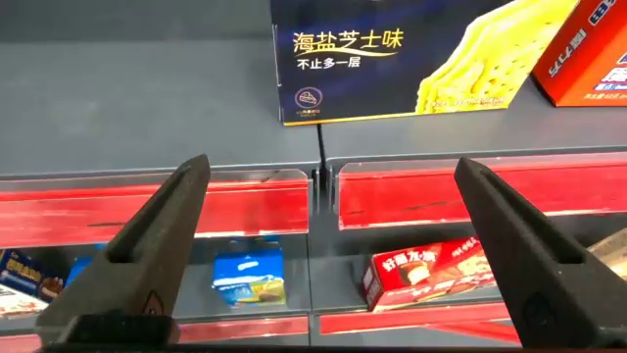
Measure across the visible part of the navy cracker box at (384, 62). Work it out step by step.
Physical size ≈ 15.8 cm
Opposite edges: (277, 62), (535, 62)
Size in pixels = 535 − 277 = 258 px
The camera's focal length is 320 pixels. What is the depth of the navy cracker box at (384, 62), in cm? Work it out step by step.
Distance = focal length × physical size / size in pixels = 320 × 15.8 / 258 = 19.6 cm
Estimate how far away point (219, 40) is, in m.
0.267
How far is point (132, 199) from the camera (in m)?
0.195
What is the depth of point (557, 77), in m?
0.221
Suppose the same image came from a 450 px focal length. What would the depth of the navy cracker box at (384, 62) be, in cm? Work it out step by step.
Distance = focal length × physical size / size in pixels = 450 × 15.8 / 258 = 27.6 cm
